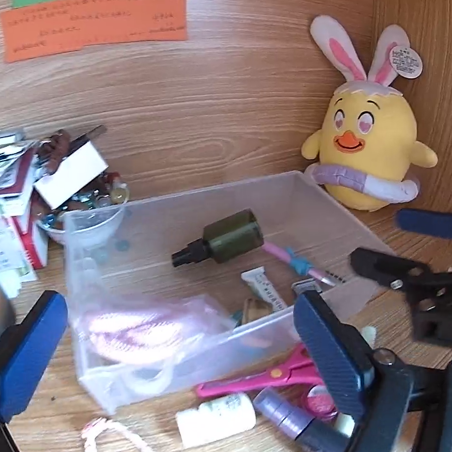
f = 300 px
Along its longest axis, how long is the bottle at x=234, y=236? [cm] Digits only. 9.4
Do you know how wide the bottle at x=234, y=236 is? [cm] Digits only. 4.1
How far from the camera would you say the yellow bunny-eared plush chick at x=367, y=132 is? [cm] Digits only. 31.7
